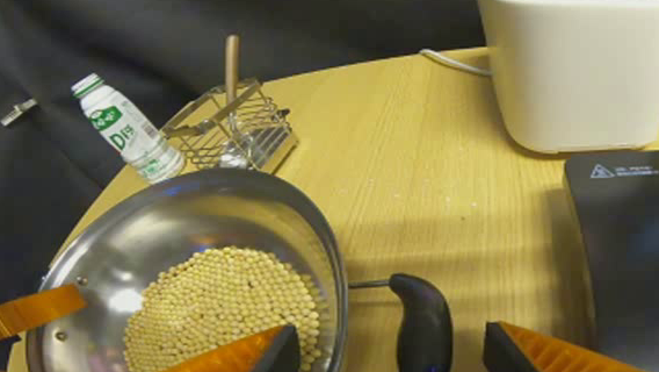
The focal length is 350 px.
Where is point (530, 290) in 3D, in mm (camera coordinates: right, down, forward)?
(118, 69, 175)

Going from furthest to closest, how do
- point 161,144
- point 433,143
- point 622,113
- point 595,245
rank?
point 161,144 > point 433,143 > point 622,113 > point 595,245

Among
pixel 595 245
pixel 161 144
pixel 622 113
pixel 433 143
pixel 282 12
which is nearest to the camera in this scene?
pixel 595 245

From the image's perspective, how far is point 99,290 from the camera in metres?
0.224

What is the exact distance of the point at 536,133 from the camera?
0.232m

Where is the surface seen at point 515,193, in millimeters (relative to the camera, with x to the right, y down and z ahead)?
(138, 4, 236)

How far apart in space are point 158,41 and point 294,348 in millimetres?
779

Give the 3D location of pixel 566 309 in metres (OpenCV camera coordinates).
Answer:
(0.134, 0.079, 0.155)

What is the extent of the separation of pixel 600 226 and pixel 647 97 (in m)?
0.134

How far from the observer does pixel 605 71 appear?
0.159 meters

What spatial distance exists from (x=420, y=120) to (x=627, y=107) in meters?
0.210

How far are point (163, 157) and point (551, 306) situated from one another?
1.505ft

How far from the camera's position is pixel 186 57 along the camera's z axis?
0.673m

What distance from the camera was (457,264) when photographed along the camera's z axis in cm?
21.2

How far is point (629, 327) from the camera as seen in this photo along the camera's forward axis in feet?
0.305

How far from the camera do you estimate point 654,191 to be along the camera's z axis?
0.433 feet

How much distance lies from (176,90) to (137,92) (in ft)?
0.378

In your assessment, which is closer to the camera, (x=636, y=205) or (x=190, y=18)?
(x=636, y=205)

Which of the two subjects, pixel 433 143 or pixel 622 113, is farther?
pixel 433 143

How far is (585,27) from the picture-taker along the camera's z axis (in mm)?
143

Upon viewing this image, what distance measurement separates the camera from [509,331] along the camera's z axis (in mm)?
113

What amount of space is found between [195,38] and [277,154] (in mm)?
475

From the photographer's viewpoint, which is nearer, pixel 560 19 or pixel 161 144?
pixel 560 19
